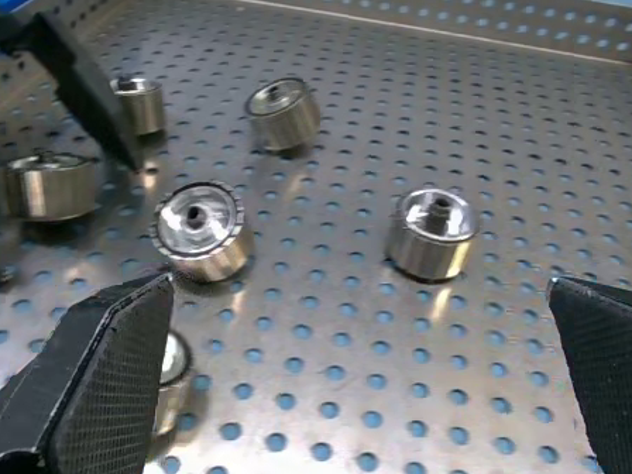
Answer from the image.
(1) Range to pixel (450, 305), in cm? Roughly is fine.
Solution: approx. 23 centimetres
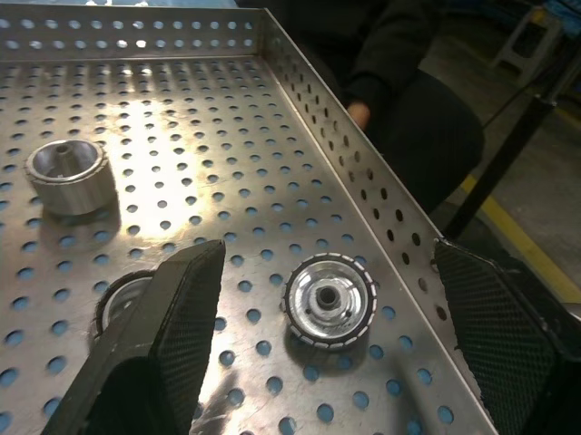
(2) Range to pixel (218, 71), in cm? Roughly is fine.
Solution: approx. 31 centimetres
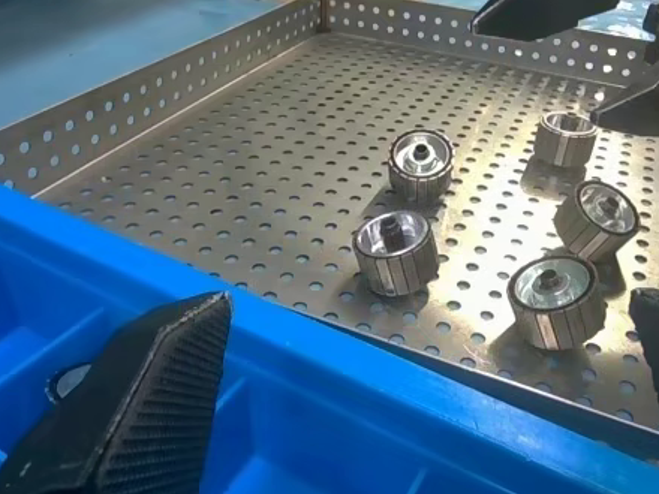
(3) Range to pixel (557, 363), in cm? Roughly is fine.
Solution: approx. 23 centimetres
